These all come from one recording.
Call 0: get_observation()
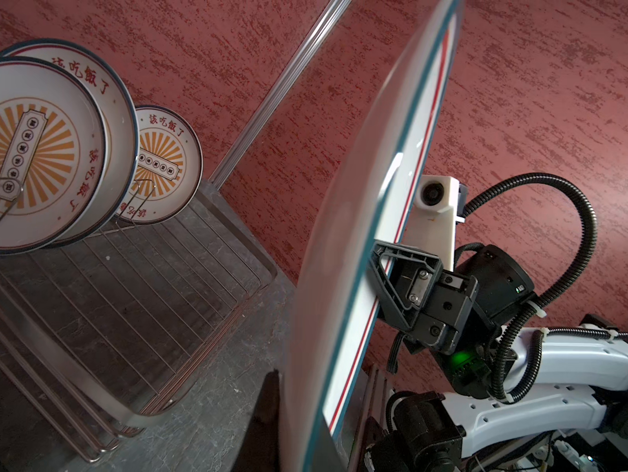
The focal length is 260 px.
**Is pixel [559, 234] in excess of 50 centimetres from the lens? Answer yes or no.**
yes

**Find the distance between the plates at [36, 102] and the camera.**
23.8 centimetres

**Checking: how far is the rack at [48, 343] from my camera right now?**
14.0 centimetres

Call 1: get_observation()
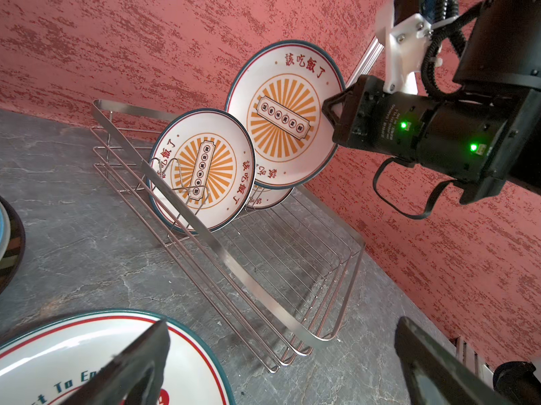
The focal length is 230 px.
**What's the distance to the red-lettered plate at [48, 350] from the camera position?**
18.0 centimetres

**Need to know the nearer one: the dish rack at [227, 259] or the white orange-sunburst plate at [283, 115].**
the dish rack

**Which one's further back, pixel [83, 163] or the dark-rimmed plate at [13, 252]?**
pixel [83, 163]

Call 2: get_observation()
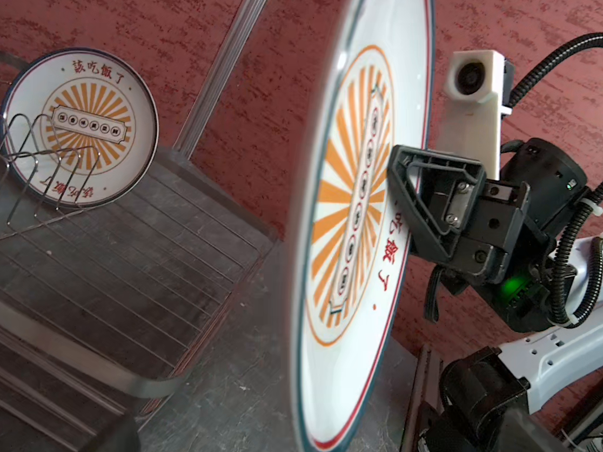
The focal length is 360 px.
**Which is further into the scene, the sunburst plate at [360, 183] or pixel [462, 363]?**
pixel [462, 363]

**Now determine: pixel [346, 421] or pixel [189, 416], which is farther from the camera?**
pixel [189, 416]

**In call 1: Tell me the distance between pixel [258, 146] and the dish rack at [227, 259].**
20.4 centimetres

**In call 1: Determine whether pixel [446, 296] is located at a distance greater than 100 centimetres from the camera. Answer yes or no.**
no

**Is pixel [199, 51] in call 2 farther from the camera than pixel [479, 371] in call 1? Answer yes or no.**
yes

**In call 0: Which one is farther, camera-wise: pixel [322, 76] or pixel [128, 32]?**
pixel [322, 76]

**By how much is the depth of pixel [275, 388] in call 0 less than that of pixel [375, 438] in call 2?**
36.5 centimetres

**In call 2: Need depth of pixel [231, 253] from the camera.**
63.0 centimetres

